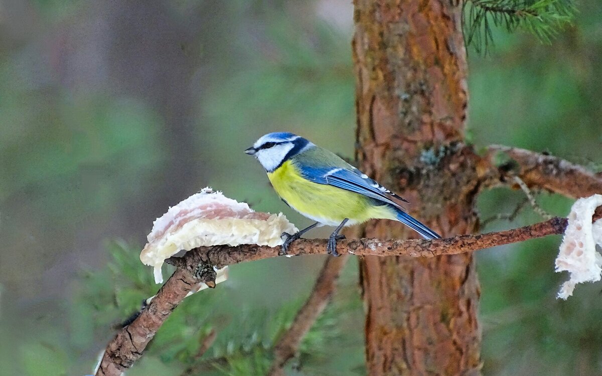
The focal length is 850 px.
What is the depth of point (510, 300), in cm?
58.2
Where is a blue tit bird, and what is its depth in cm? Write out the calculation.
Pixel: (325, 188)
Opposite edges: (248, 148), (439, 237)
Size in the image = √((439 - 248)² + (237 - 148)²) = 211 px
Real size ≈ 11.1 cm
Depth = focal length · real size / size in the image = 850 · 11.1 / 211 = 44.7 cm
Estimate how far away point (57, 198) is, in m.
0.603
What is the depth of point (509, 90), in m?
0.566
